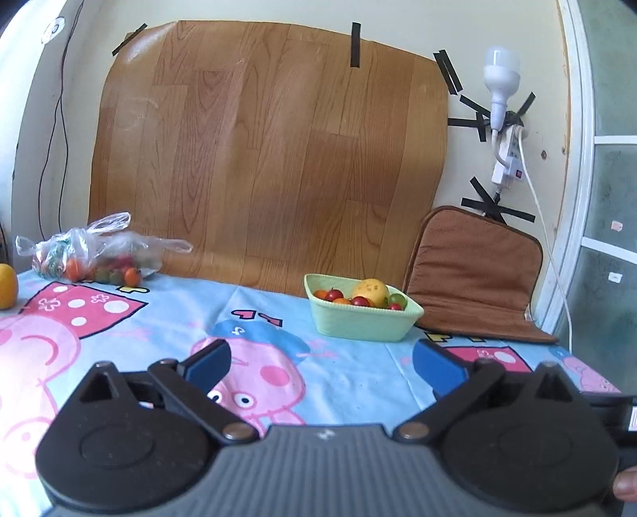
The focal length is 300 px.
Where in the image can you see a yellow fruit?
(7, 286)

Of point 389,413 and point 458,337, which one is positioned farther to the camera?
point 458,337

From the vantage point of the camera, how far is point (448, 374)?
0.104m

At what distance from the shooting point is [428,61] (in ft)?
1.606

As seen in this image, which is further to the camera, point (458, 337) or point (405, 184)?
point (405, 184)

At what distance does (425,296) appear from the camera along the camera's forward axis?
611 millimetres

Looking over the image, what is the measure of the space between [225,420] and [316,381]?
0.802ft

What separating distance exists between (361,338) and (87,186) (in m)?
0.681

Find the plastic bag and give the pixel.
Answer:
(96,250)

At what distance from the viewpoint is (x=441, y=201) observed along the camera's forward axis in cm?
58.0

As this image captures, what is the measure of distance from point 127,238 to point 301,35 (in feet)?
1.677

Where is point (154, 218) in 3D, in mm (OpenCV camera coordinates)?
(-362, -116, 544)

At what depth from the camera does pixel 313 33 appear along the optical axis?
45.3 centimetres

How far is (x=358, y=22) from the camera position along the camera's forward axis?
1.509 ft

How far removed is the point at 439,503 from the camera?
37 millimetres

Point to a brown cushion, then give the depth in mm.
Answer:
(474, 274), 606 mm

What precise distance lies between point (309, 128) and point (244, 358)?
0.417 m

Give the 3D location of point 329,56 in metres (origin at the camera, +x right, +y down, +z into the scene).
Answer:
(0.006, -0.427, 0.470)

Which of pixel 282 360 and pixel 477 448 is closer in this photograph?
pixel 477 448

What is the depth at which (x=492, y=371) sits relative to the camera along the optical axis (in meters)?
0.084
